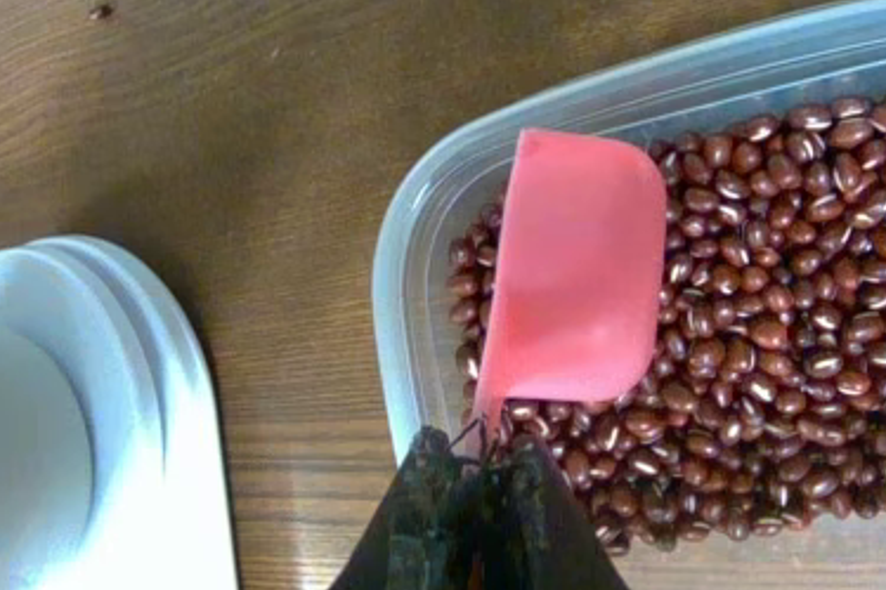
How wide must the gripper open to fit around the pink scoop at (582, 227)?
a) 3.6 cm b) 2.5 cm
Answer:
b
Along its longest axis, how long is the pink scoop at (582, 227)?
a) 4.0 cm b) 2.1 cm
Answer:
a
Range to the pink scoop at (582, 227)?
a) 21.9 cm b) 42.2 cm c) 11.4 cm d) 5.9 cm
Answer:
c
